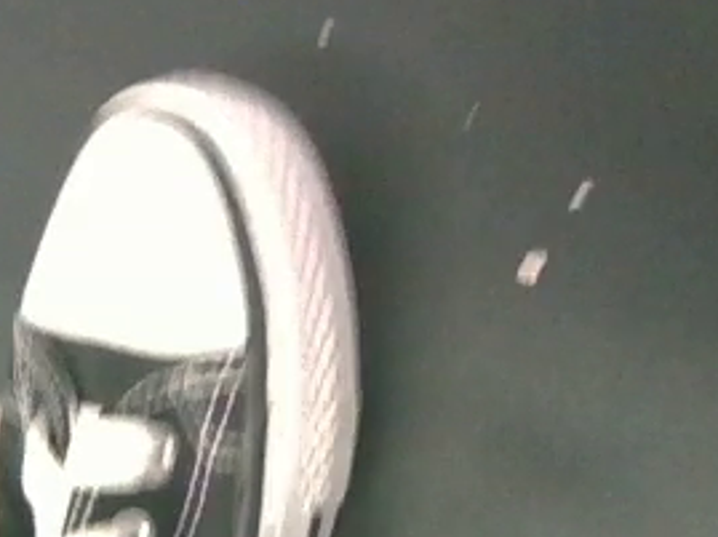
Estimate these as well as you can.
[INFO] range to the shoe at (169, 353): 20.4 centimeters
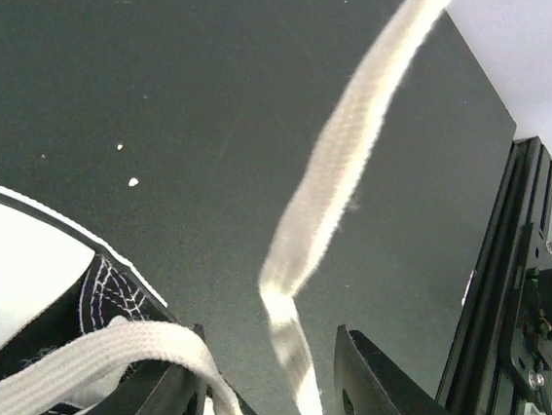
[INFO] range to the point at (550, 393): 32.4 centimeters
